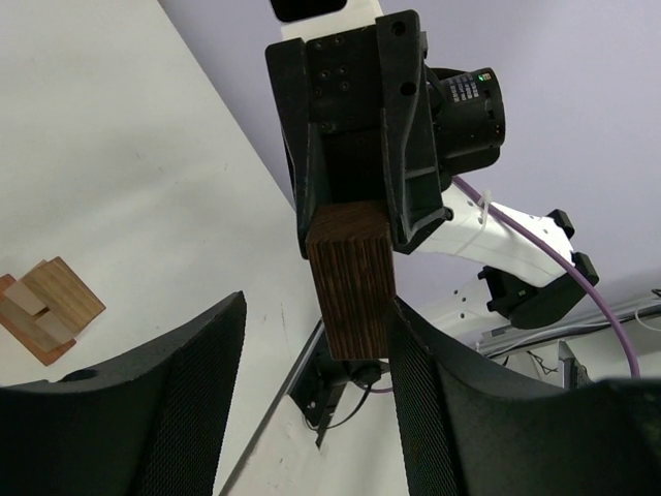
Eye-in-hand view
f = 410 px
Checking: how far is the dark brown block at (349, 245) from my camera right now? Tell me briefly.
Maybe 145 mm.
Measure the width of the dark brown block at (349, 245) from the image. Tell me briefly.
30 mm
Length of the dark brown block at (349, 245)? Tell me briefly.
I'd put the dark brown block at (349, 245) at 64 mm.
